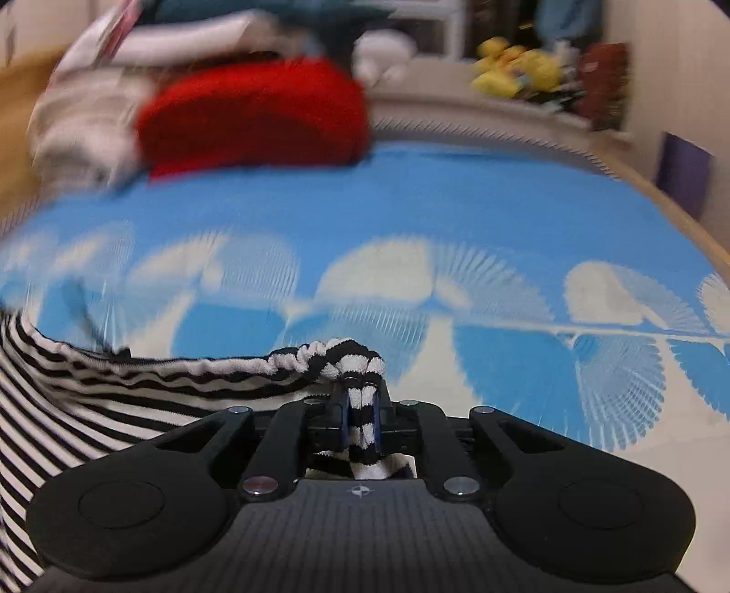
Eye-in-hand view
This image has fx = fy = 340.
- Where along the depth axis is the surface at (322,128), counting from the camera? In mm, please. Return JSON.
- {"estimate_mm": 649}
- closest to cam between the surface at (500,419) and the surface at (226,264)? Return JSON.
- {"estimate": "surface at (500,419)"}
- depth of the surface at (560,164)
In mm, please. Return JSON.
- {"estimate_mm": 820}
